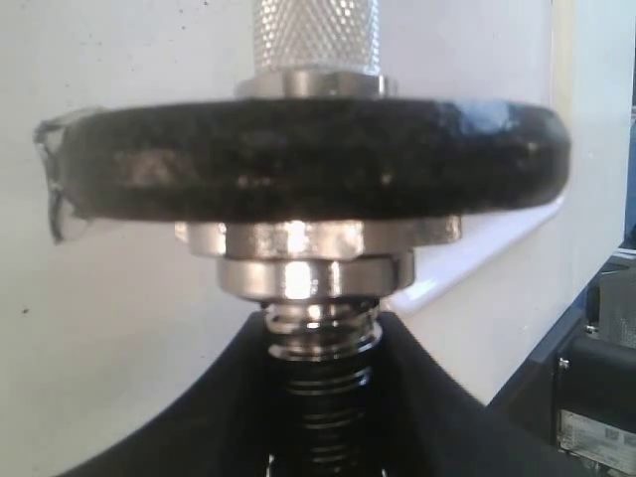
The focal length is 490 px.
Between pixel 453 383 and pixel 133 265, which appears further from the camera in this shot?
pixel 133 265

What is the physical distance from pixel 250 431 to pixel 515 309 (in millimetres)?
321

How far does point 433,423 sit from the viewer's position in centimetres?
7.1

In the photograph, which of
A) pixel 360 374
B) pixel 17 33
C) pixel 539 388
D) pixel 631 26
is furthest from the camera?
pixel 631 26

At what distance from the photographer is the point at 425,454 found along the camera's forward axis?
2.52 inches

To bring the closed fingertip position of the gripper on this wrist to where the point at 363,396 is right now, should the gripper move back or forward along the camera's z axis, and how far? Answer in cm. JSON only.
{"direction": "back", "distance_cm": 3.6}

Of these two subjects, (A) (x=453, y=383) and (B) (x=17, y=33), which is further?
(B) (x=17, y=33)

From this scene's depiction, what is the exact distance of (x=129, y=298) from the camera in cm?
13.3

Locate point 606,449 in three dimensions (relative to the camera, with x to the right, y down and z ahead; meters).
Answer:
(0.241, 0.194, 0.409)

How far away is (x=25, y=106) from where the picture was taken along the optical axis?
0.112 metres

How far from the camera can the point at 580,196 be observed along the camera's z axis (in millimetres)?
470

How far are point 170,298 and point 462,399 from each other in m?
0.092

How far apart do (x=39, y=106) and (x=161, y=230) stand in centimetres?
4.4

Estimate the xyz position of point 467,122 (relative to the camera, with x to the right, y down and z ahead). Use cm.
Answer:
(1.8, -1.1, 5.7)

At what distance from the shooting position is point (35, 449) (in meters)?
0.117

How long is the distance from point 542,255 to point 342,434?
360 mm

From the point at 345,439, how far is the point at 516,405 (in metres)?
0.327

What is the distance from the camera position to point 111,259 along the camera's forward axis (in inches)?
5.09

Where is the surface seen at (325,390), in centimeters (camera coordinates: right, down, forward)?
(0.2, 2.9, 8.1)

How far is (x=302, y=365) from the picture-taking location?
8.1 cm

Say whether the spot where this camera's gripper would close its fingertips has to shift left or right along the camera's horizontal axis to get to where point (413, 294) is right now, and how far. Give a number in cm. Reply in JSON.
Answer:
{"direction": "right", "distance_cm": 4.5}

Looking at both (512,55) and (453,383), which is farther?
(512,55)

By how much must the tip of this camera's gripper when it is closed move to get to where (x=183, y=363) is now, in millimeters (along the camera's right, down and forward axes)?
(-41, 12, 27)

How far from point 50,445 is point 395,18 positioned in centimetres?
20.4

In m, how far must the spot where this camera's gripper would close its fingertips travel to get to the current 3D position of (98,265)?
0.061

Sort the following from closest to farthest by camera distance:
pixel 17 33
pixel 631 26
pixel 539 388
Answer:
pixel 17 33, pixel 539 388, pixel 631 26

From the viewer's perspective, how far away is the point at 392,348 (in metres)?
0.095
